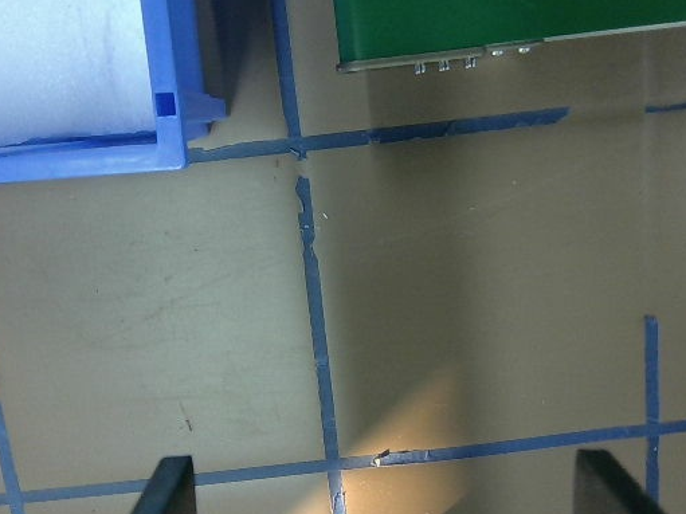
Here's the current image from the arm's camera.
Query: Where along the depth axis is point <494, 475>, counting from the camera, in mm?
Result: 479
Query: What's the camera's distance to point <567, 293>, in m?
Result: 0.451
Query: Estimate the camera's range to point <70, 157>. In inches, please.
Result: 10.9
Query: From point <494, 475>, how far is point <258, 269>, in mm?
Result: 239
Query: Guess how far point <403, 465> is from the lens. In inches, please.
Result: 18.7
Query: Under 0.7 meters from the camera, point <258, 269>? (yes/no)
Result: yes
